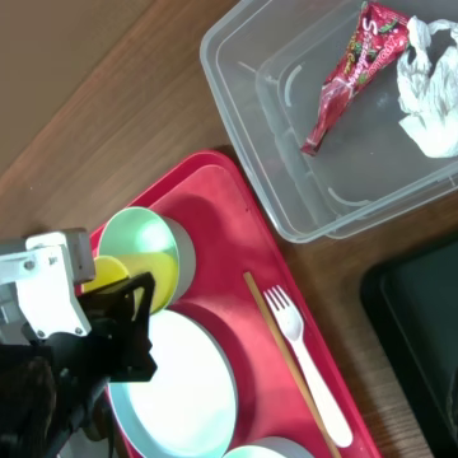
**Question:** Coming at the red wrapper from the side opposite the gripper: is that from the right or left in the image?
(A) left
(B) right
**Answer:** (B)

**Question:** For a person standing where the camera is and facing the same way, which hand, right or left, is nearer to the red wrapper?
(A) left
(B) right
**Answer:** (B)

